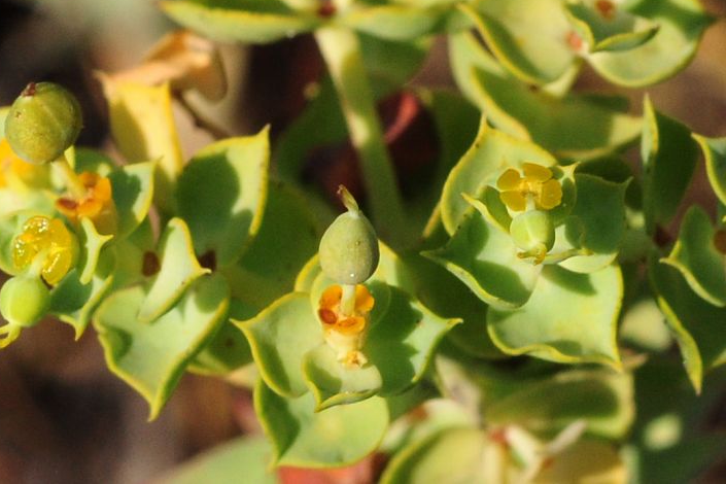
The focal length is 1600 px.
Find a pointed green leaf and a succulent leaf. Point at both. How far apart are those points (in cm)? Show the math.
Pointed green leaf: pixel (542, 108), depth ≈ 11.5 cm
Succulent leaf: pixel (159, 337), depth ≈ 10.1 cm
Difference in the image plane ≈ 3.0 cm
Depth difference = 11.5 − 10.1 = 1.4 cm
Total distance = √(difference in the image plane² + depth difference²) = √(3.0² + 1.4²) = 3.3 cm
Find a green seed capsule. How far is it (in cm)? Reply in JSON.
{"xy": [349, 245], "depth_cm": 8.6}
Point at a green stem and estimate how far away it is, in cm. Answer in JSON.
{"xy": [364, 129], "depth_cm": 11.7}
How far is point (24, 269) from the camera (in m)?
0.093
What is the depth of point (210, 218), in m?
0.103
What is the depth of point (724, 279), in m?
0.098
